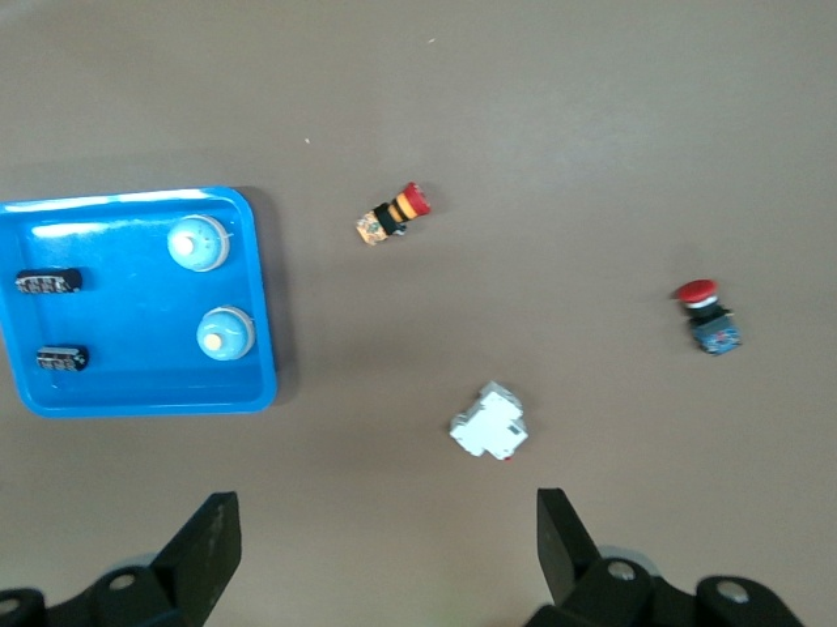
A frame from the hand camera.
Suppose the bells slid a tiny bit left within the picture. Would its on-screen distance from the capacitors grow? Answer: no
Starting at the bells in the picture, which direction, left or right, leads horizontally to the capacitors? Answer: left
